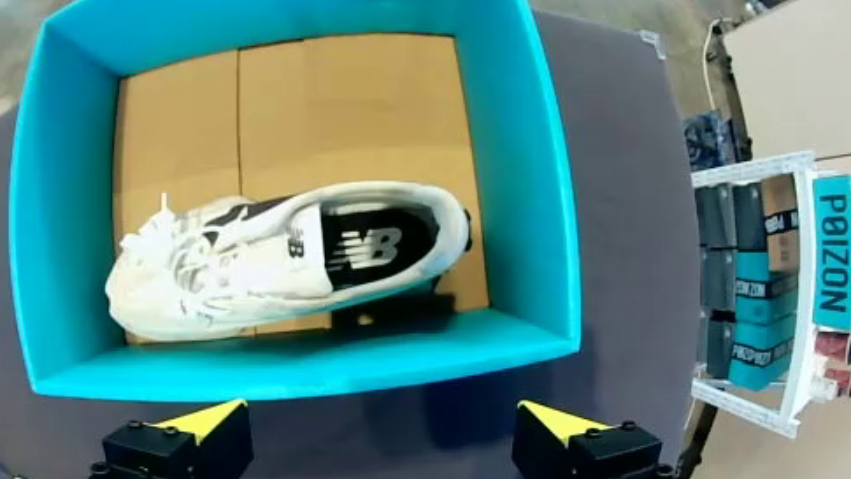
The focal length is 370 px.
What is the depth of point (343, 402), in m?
0.32
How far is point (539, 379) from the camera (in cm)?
34.0
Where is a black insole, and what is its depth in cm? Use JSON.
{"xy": [372, 244], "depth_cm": 26.7}
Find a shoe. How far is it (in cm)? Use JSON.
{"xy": [216, 271], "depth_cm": 21.7}
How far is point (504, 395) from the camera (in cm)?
33.7
